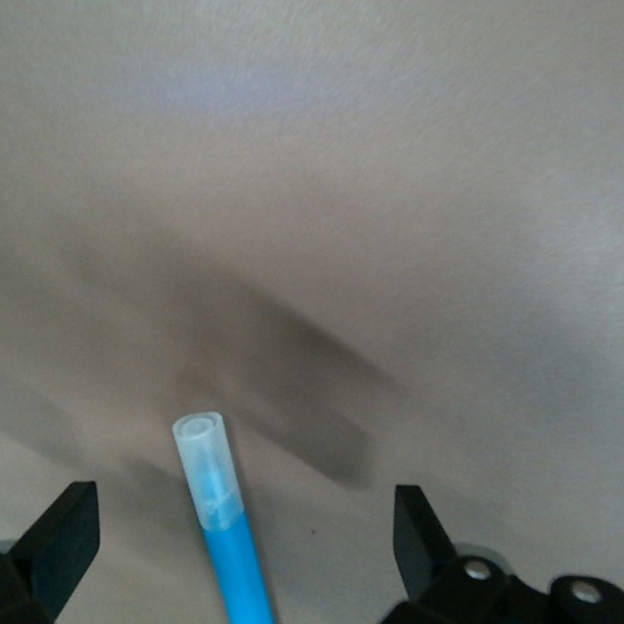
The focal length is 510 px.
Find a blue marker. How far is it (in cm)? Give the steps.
Location: (238, 566)
Edge pixels: (200, 527), (247, 515)
Span in pixels = √((247 - 200)² + (527 - 515)²) = 49 px
Physical span ≈ 1.6 cm
Distance = focal length · physical span / span in pixels = 510 · 1.6 / 49 = 16.7 cm
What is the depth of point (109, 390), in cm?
15.7
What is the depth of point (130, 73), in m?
0.125
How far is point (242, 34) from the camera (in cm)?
12.0
